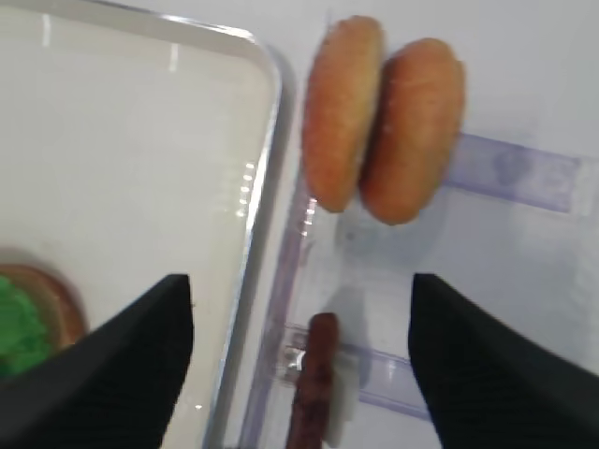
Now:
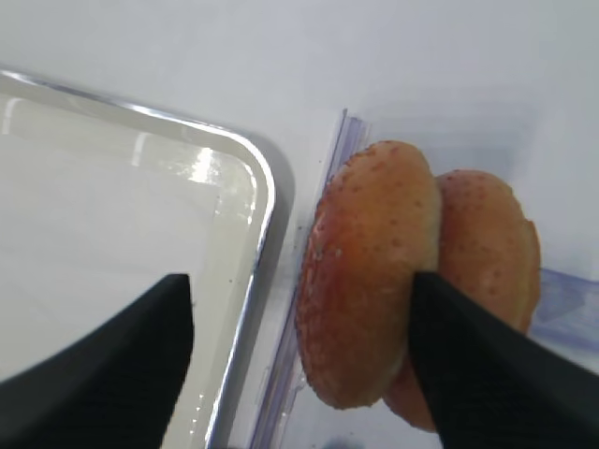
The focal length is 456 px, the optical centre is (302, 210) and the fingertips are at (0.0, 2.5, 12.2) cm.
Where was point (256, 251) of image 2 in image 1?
[269, 135]
